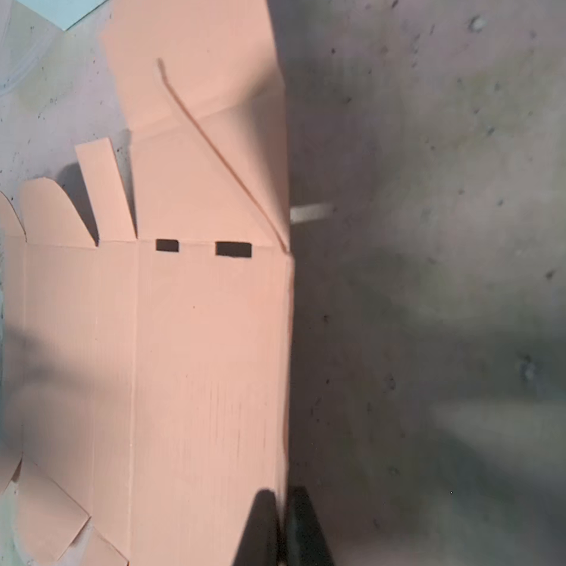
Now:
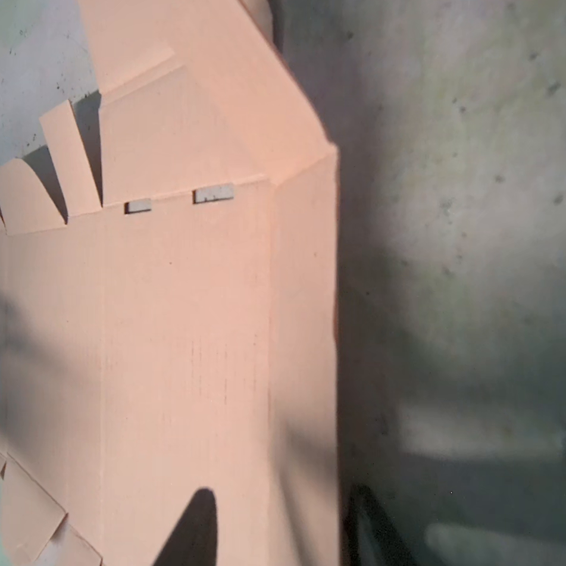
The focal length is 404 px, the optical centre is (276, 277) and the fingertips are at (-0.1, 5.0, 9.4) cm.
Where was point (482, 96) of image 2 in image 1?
[445, 138]
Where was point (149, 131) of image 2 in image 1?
[177, 177]
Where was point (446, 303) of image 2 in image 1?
[431, 282]
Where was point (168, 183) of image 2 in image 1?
[194, 230]
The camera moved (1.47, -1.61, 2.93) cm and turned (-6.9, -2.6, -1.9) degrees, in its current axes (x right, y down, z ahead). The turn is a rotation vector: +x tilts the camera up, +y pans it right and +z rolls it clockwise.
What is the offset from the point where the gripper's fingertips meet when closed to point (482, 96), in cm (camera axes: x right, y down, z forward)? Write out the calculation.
Match in image 1: (445, 138)
Lens distortion: small, but non-square pixels can throw off triangulation
Estimated depth ≈ 8.0 cm
Right of the camera ≈ 4.1 cm
Down from the camera ≈ -3.3 cm
From the fingertips = (right, down, depth) − fingertips = (4.1, -3.3, 8.0) − (-0.1, 5.0, 9.4) = (4.2, -8.3, -1.4) cm
Would the fingertips close on that exact spot? no
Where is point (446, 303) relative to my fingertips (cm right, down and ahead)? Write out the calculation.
Match in image 1: (431, 282)
Lens distortion: small
With the camera's turn undone = (431, 282) rotated by (6.9, 2.6, 1.9) degrees = (454, 238)
Parallax in y = 238 − 303 = -65 px
Pixels from centre = 238 − 277 = -39 px
Depth = (focal length × move down − pixels from centre × move ahead) / parallax = (404 × (-1.61) − (-39) × 2.93) / (-65) = (-650.44 − (-114.27)) / (-65) = -536.17 / (-65) = 8.2 cm
Right of the camera = (x − centre x) × depth / focal length = (446 − 276) × 8.2 / 404 = 3.5 cm
Down from the camera = (y − centre y) × depth / focal length = (303 − 277) × 8.2 / 404 = 0.5 cm
From the fingertips = (right, down, depth) − fingertips = (3.5, 0.5, 8.2) − (-0.1, 5.0, 9.4) = (3.6, -4.5, -1.2) cm
Would the fingertips close on that exact spot? no
